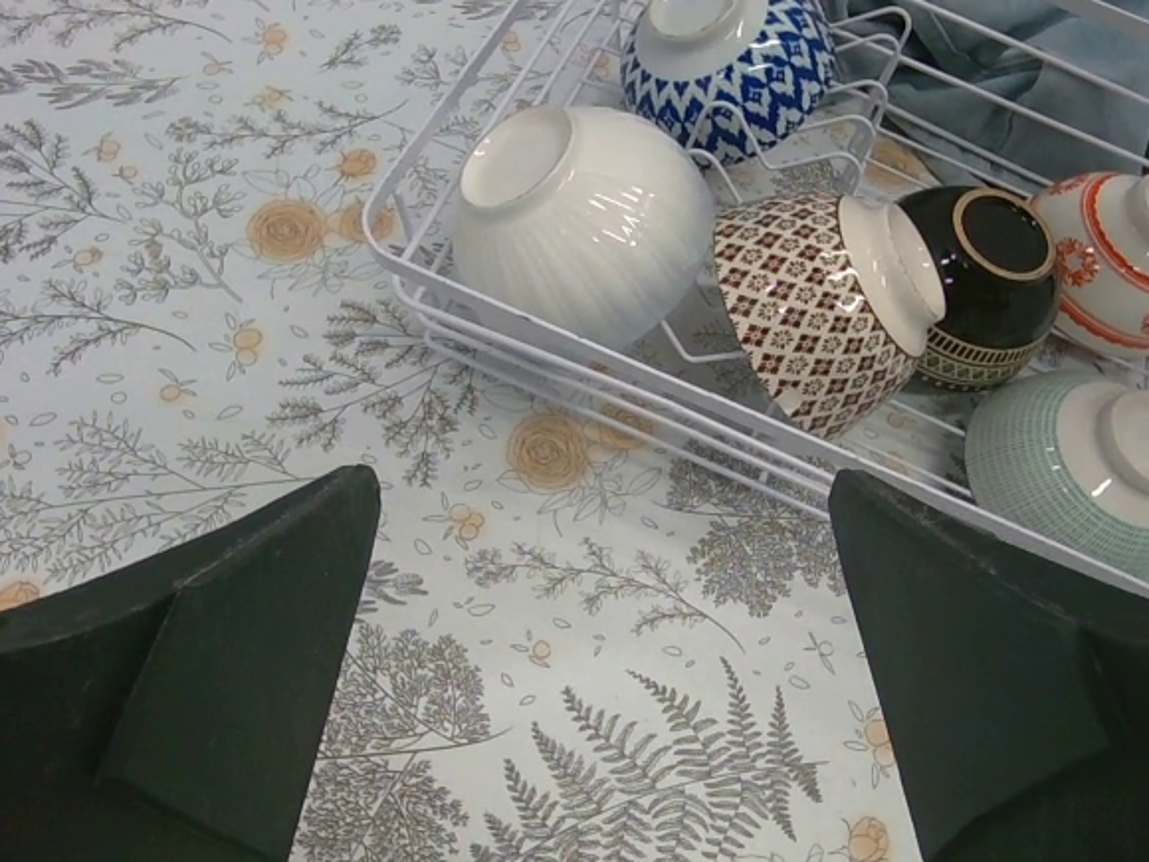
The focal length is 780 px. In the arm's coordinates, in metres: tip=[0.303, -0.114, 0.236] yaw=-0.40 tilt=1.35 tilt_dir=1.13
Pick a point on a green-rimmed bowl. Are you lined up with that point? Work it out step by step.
Green-rimmed bowl: at (1090, 460)
Where the gripper would land, going straight down: (520, 652)
Error right in the image ≈ 0.240 m
Error up in the image ≈ 0.075 m
Image right, in the arm's axes = (cos(yaw), sin(yaw)) = (cos(-0.40), sin(-0.40)) = (0.921, -0.389)
Image up, in the arm's axes = (-sin(yaw), cos(yaw)) = (0.389, 0.921)
Move = error right × image right + error up × image up = 0.240 × (0.921, -0.389) + 0.075 × (0.389, 0.921) = (0.250, -0.024) m
Goal = tip + move = (0.303, -0.114) + (0.250, -0.024) = (0.553, -0.138) m
Length of the move = √(0.250² + (-0.024)²) = 0.251 m
Lined up (within 0.02 m)? 0.251 ≥ 0.02, so no
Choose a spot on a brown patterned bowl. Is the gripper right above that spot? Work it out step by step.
Brown patterned bowl: at (831, 286)
Where the gripper would land, going straight down: (520, 652)
Error right in the image ≈ 0.104 m
Error up in the image ≈ 0.120 m
Image right, in the arm's axes = (cos(yaw), sin(yaw)) = (cos(-0.40), sin(-0.40)) = (0.921, -0.389)
Image up, in the arm's axes = (-sin(yaw), cos(yaw)) = (0.389, 0.921)
Move = error right × image right + error up × image up = 0.104 × (0.921, -0.389) + 0.120 × (0.389, 0.921) = (0.142, 0.070) m
Goal = tip + move = (0.303, -0.114) + (0.142, 0.070) = (0.445, -0.044) m
Length of the move = √(0.142² + 0.070²) = 0.158 m
Lined up (within 0.02 m)? 0.158 ≥ 0.02, so no
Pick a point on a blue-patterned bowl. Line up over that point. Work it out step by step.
Blue-patterned bowl: at (730, 34)
Where the gripper would land, going straight down: (520, 652)
Error right in the image ≈ 0.077 m
Error up in the image ≈ 0.266 m
Image right, in the arm's axes = (cos(yaw), sin(yaw)) = (cos(-0.40), sin(-0.40)) = (0.921, -0.389)
Image up, in the arm's axes = (-sin(yaw), cos(yaw)) = (0.389, 0.921)
Move = error right × image right + error up × image up = 0.077 × (0.921, -0.389) + 0.266 × (0.389, 0.921) = (0.174, 0.215) m
Goal = tip + move = (0.303, -0.114) + (0.174, 0.215) = (0.477, 0.101) m
Length of the move = √(0.174² + 0.215²) = 0.277 m
Lined up before the move (within 0.02 m)? 0.277 ≥ 0.02, so no
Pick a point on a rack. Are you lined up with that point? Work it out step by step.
Rack: at (848, 147)
Where the gripper would land, going straight down: (520, 652)
Error right in the image ≈ 0.186 m
Error up in the image ≈ 0.304 m
Image right, in the arm's axes = (cos(yaw), sin(yaw)) = (cos(-0.40), sin(-0.40)) = (0.921, -0.389)
Image up, in the arm's axes = (-sin(yaw), cos(yaw)) = (0.389, 0.921)
Move = error right × image right + error up × image up = 0.186 × (0.921, -0.389) + 0.304 × (0.389, 0.921) = (0.290, 0.208) m
Goal = tip + move = (0.303, -0.114) + (0.290, 0.208) = (0.593, 0.094) m
Length of the move = √(0.290² + 0.208²) = 0.357 m
Lined up (within 0.02 m)? 0.357 ≥ 0.02, so no
